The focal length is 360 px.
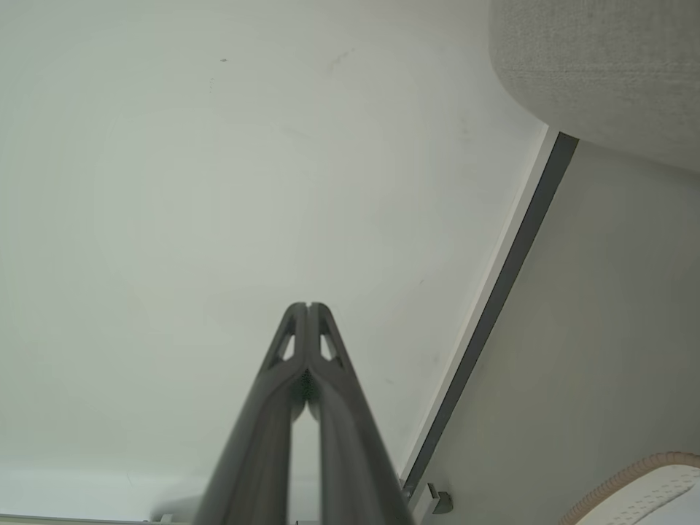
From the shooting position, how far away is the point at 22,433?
0.756 metres

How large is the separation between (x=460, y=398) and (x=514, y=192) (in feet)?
1.702

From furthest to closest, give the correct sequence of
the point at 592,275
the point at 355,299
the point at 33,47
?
the point at 355,299 > the point at 592,275 > the point at 33,47

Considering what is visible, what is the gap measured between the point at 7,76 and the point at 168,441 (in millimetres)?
815

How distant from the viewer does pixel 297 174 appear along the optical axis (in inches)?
23.88

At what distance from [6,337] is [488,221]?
3.238 feet

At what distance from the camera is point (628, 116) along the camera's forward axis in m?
0.241

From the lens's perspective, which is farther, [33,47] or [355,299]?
[355,299]

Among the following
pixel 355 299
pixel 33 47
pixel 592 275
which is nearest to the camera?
pixel 33 47

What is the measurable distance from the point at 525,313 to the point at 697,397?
320 millimetres

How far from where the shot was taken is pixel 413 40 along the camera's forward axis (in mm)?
551

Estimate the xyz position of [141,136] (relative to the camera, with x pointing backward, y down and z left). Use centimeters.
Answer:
(-54.1, -19.8, 32.7)

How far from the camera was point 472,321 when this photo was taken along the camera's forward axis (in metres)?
0.792

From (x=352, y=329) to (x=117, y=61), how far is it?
607 mm

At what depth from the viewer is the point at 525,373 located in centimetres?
72.2

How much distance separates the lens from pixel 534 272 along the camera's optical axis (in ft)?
2.412

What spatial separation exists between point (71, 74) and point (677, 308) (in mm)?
885

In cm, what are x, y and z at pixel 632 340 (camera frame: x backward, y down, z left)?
(-52.9, 11.2, -40.0)

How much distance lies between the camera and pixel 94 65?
0.491 meters

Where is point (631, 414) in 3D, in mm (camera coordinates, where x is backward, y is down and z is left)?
(-512, 213, -395)

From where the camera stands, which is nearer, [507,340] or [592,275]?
[592,275]

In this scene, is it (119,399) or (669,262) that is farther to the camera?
(119,399)

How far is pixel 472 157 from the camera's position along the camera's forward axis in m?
0.639
